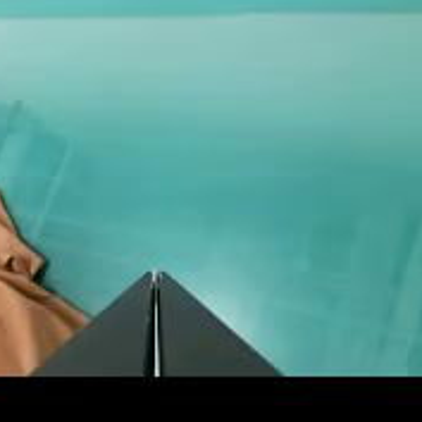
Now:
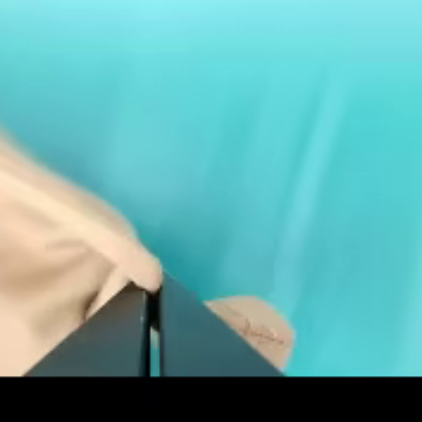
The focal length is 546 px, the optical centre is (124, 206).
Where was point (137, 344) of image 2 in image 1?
on the gripper
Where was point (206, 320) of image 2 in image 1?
on the gripper
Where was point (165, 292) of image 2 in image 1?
on the gripper
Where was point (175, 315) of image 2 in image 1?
on the gripper
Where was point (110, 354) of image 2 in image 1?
on the gripper
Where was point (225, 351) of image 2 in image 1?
on the gripper
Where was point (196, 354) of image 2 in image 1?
on the gripper
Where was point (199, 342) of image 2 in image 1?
on the gripper
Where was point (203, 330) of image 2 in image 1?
on the gripper
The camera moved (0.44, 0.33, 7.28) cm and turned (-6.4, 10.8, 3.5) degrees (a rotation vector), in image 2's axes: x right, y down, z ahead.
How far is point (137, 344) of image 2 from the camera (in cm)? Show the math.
Same point in image 1: it moves with the camera, so can't triangulate
Depth by eye ≈ 11.9 cm
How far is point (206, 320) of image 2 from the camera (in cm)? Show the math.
Same point in image 1: it moves with the camera, so can't triangulate
Depth by eye ≈ 12.9 cm
